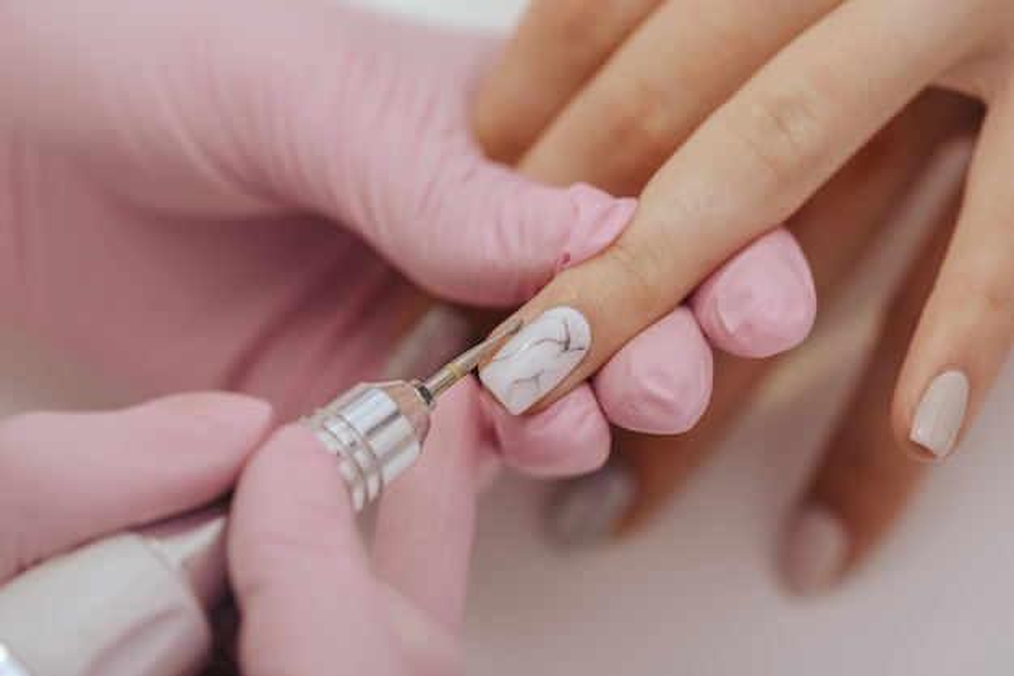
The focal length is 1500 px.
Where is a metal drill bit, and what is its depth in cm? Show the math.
Position in the image: (465, 363)
Edges: (423, 396), (522, 320)
Apparent span = √((522 - 423)² + (396 - 320)²) = 125 px
True span ≈ 1.7 cm
Depth = focal length × true span / apparent span = 1500 × 1.7 / 125 = 20.4 cm
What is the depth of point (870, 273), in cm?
30.0
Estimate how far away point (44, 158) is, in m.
0.273
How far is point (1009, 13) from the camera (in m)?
0.227
